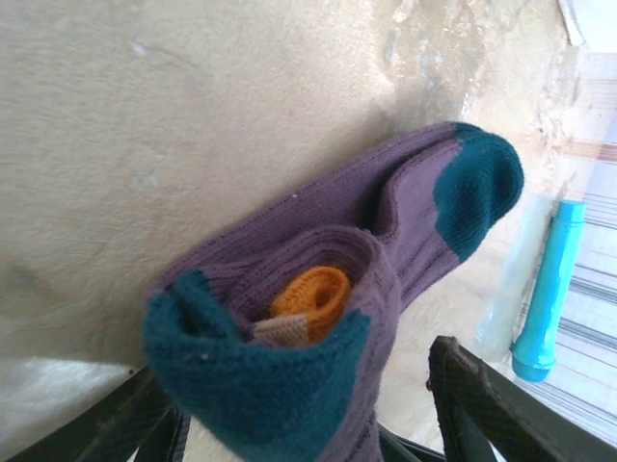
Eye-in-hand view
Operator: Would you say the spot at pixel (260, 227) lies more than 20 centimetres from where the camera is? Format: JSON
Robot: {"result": false}
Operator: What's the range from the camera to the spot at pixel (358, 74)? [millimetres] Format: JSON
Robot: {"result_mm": 114}
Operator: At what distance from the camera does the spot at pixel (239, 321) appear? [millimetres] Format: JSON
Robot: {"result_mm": 80}
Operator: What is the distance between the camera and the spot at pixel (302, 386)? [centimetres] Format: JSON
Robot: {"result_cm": 6.2}
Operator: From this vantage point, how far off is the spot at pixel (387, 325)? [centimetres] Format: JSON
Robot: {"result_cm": 8.1}
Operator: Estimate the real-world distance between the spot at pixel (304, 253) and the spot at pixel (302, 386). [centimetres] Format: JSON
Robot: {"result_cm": 3.6}
